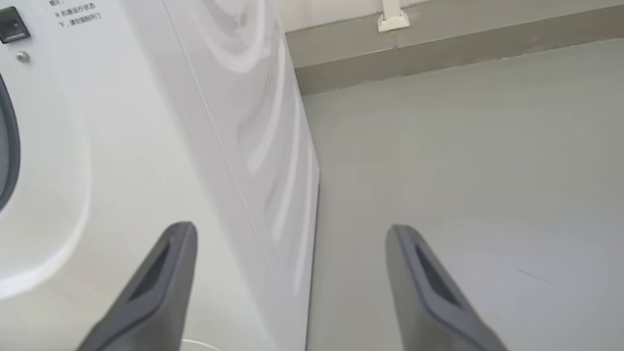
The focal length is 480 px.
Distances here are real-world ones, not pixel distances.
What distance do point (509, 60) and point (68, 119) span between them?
2.747 feet

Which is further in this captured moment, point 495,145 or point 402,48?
point 402,48

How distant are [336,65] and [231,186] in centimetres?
64.7

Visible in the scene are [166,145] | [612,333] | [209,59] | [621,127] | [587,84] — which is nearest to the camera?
[166,145]

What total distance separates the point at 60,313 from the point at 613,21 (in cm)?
100.6

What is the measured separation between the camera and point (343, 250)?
2.187 feet

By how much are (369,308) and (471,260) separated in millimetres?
139

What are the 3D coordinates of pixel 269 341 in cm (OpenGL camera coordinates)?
(-4.0, -15.3, -44.0)

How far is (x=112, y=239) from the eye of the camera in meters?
0.372

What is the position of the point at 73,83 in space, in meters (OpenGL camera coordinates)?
(-0.151, 0.057, -0.291)

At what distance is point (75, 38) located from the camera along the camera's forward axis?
0.271 meters

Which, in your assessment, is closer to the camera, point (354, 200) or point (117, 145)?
point (117, 145)

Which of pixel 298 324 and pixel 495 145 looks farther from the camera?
pixel 495 145

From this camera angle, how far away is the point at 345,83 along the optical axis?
1.001 m

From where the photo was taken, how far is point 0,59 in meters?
0.305

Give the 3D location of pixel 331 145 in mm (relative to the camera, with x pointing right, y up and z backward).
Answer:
(34, 50, -859)

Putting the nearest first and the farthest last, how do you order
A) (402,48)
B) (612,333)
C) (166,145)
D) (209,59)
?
(166,145) < (209,59) < (612,333) < (402,48)

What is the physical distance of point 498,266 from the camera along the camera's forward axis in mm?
589

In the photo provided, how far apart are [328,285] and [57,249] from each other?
33.9 cm

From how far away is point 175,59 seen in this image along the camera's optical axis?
1.010 feet

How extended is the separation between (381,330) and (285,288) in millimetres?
132

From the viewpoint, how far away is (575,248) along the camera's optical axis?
0.583m

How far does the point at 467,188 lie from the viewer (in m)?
0.702
